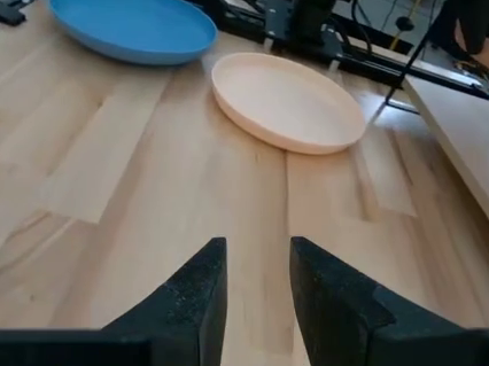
How far does the arm still need to advance before the fingertips are even with the cream plate seen at (287,100) (centimetres)? Tell me briefly.
Answer:
Still 36.4 centimeters.
How far to the left or right of where the gripper is pointing is the cream plate seen at (287,100) (centimetres)? Tell me briefly.
Answer:
Looks like 6.5 centimeters right.
